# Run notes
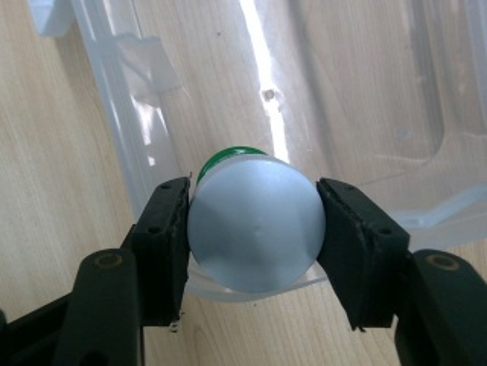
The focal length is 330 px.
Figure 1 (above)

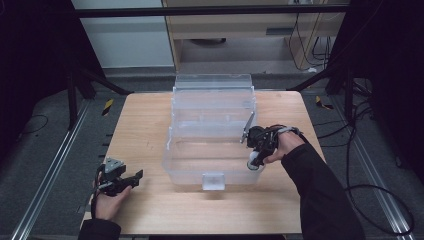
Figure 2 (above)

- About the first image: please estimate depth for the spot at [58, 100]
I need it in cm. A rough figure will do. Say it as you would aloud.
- twenty centimetres
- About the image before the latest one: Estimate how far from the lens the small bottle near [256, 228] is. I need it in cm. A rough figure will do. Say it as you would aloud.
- nine centimetres
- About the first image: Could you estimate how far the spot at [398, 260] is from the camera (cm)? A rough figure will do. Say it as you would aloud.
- seven centimetres
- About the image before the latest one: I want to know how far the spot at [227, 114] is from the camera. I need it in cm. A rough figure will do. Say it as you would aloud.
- twenty-one centimetres
